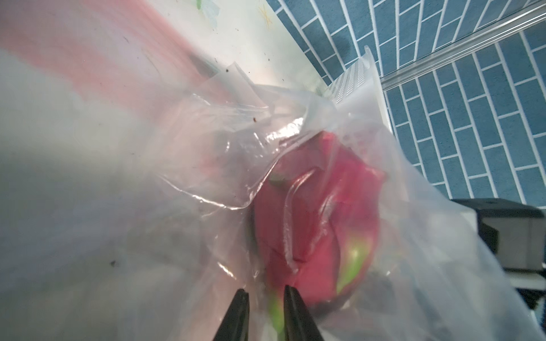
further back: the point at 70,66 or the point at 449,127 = point at 449,127
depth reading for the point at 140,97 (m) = 0.104
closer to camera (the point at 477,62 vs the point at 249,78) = point at 249,78
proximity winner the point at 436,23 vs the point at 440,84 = point at 436,23
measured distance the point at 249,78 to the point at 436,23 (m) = 0.506
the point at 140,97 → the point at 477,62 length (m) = 0.767
